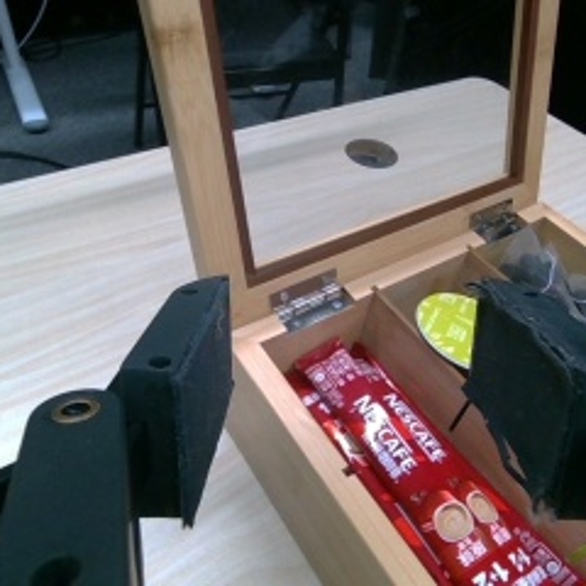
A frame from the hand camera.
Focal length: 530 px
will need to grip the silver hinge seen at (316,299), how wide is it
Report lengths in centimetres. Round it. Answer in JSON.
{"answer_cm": 2}
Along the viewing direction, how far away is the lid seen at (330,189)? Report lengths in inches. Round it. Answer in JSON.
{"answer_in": 10}
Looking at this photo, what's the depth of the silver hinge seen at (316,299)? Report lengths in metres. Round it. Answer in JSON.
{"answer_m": 0.25}
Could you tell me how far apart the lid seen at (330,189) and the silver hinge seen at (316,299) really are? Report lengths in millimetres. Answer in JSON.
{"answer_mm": 53}
